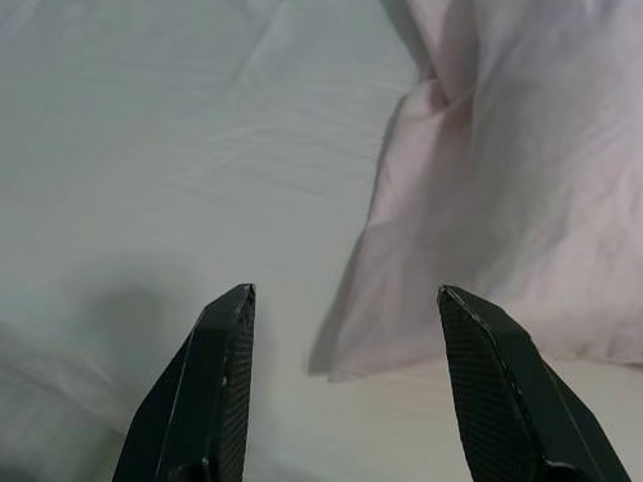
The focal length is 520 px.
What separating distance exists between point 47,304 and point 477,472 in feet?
0.980

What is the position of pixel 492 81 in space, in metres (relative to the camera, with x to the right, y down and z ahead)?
(0.089, -0.083, 0.273)

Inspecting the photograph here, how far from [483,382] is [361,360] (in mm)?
199

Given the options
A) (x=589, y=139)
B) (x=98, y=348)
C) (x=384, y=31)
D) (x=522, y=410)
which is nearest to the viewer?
(x=522, y=410)

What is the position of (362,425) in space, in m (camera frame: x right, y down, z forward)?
(0.022, 0.099, 0.283)

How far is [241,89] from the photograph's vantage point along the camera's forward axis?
0.397 meters

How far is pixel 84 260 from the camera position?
12.77 inches

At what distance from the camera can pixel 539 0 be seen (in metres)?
0.266

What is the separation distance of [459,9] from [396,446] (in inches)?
10.81

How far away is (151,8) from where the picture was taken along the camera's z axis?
17.70 inches

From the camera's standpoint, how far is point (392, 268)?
308mm

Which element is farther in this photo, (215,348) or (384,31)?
(384,31)

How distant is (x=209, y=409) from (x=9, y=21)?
49.5 centimetres

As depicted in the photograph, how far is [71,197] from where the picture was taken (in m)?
0.348

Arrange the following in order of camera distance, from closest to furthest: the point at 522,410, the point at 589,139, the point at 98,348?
the point at 522,410
the point at 589,139
the point at 98,348

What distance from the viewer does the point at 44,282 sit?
12.63 inches

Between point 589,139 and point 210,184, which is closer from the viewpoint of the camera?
point 589,139

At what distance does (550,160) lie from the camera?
0.751ft

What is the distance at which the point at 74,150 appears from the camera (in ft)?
1.214

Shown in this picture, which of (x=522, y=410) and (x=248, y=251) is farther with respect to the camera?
(x=248, y=251)

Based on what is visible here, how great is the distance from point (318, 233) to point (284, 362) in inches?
3.33

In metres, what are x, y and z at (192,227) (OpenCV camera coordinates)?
(-0.083, -0.009, 0.334)

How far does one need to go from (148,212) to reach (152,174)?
0.031m
